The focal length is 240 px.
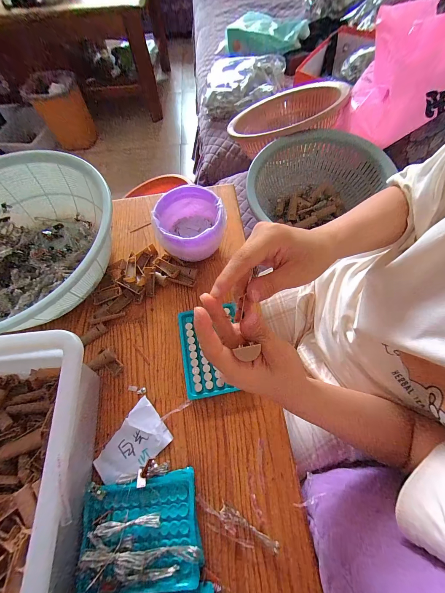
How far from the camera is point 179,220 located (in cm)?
44.6

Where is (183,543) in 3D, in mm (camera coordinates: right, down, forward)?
(-43, 269, 258)

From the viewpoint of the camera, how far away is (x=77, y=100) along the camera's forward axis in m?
1.22

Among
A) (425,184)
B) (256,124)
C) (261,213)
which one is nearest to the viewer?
(425,184)

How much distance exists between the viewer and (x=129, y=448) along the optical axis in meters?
0.32

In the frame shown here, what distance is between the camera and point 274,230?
0.621 ft

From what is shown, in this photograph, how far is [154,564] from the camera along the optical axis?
0.25 metres

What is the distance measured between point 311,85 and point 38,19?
5.151 ft

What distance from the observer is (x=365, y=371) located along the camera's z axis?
326mm

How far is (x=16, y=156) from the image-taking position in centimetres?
40.6

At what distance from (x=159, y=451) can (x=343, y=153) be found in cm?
65.4

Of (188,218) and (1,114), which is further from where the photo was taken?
(1,114)

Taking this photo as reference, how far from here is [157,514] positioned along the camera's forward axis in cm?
27.3

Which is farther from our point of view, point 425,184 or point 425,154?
point 425,154

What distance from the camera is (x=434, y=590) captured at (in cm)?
16.3

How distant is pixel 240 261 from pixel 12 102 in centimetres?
210.2

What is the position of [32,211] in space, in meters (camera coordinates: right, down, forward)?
(-0.375, -0.169, 0.468)

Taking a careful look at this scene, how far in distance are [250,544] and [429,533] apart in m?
0.18

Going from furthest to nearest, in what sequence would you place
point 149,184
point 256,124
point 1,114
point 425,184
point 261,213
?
point 1,114 > point 149,184 > point 256,124 > point 261,213 > point 425,184

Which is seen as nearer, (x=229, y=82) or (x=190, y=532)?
(x=190, y=532)

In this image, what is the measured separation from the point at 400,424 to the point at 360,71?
0.91 m

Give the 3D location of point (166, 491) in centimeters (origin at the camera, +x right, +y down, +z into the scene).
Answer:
(-6.7, 23.4, 28.3)

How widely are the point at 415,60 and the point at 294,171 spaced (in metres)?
0.27
